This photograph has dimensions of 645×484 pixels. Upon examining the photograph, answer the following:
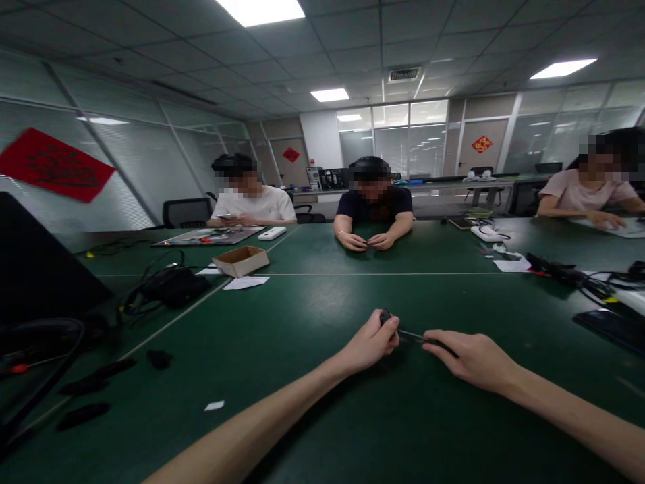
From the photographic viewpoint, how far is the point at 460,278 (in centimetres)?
51.1

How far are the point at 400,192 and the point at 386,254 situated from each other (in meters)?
0.511

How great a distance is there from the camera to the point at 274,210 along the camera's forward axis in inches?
57.54

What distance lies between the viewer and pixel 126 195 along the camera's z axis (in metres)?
3.650

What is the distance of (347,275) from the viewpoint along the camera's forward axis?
2.019 feet

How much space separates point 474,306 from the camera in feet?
1.330

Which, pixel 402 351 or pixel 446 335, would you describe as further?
pixel 402 351

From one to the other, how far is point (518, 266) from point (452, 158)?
5.307 meters

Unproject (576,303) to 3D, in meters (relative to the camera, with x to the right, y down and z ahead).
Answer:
(0.541, 0.175, 0.351)

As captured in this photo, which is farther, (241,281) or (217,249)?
(217,249)

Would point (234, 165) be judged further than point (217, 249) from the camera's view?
Yes

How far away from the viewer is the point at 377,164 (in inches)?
35.58

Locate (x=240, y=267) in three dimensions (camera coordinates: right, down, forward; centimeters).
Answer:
(-24.4, 10.7, 70.5)

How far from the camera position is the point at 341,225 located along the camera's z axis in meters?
0.949

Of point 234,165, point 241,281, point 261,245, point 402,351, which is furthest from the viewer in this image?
point 234,165

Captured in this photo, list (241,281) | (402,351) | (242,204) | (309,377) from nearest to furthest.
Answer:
(309,377), (402,351), (241,281), (242,204)

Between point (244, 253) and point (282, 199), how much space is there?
0.764 m

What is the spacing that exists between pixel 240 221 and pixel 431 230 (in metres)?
0.977

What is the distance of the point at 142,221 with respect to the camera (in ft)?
12.531

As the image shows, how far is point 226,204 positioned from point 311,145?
179.49 inches

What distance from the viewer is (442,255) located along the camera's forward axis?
646 mm

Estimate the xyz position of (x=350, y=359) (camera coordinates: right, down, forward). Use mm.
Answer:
(39, 216, 285)

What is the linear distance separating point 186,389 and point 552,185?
1720 mm
